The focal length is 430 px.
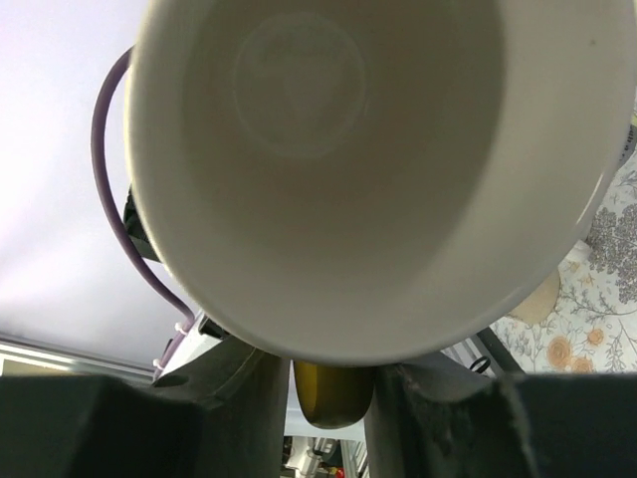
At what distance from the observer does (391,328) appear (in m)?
0.089

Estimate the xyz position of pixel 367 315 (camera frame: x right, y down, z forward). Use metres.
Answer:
(0.011, 0.016, 0.092)

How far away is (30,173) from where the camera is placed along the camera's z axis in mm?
734

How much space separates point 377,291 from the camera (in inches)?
3.79

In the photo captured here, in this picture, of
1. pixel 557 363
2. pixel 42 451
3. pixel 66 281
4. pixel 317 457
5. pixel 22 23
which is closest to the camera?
pixel 42 451

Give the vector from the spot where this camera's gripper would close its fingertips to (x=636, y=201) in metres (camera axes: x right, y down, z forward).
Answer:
(0.337, -0.060, 0.299)

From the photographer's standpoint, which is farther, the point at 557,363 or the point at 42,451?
the point at 557,363

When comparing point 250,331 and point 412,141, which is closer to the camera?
point 250,331

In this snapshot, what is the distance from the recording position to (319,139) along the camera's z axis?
12.1cm

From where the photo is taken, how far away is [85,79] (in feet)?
2.227

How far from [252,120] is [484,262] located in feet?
0.226

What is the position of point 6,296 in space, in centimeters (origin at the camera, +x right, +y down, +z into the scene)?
(-59.3, 10.9, 82.2)

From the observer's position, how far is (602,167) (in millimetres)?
83

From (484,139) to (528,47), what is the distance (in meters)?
0.022

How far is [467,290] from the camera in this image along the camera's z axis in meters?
0.092

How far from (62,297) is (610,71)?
36.71 inches

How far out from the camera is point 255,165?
4.40 inches

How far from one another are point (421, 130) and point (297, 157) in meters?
0.034

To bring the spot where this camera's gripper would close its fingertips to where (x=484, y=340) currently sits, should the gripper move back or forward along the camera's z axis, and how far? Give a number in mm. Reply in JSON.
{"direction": "forward", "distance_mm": 514}

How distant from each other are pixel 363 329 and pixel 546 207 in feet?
0.154

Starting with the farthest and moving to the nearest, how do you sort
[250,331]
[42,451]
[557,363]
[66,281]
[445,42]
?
1. [66,281]
2. [557,363]
3. [445,42]
4. [250,331]
5. [42,451]

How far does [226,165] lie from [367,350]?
54mm

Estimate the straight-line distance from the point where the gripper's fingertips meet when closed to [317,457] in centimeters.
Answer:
147.2

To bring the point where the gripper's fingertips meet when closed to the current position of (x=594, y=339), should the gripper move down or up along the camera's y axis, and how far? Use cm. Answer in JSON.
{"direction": "down", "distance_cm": 8.8}

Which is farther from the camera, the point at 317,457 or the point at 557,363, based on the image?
the point at 317,457

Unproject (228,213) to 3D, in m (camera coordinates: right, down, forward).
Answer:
(-0.020, -0.006, 0.097)

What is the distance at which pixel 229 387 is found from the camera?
6.8cm
